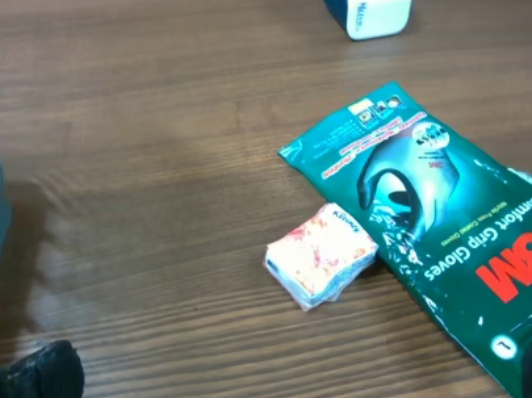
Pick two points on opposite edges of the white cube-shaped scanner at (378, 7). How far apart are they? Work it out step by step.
Physical size ≈ 10.6 cm
Endpoints: (327, 7), (410, 7)
Size in the image = 410 - 327 = 83 px
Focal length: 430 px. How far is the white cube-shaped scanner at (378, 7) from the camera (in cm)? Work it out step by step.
Distance = focal length × physical size / size in the image = 430 × 10.6 / 83 = 54.9 cm
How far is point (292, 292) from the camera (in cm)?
31.6
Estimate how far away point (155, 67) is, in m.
0.485
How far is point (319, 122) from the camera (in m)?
0.442
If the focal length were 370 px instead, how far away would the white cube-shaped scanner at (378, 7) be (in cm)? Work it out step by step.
Distance = focal length × physical size / size in the image = 370 × 10.6 / 83 = 47.3 cm
